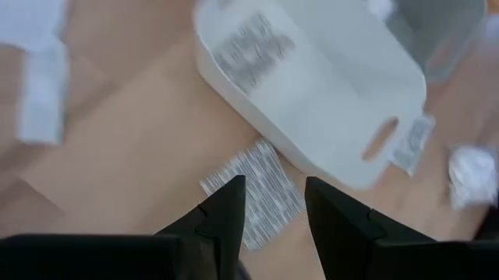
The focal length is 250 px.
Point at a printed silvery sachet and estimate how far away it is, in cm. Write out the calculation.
Location: (253, 190)
Edges: (232, 159), (282, 230)
Apparent size = sqrt((282 - 232)**2 + (230 - 159)**2) = 87 px
Actual size ~ 9.5 cm
Depth = focal length * actual size / apparent size = 250 * 9.5 / 87 = 27.3 cm
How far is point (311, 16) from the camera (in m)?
0.263
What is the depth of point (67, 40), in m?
0.217
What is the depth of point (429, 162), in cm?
34.9
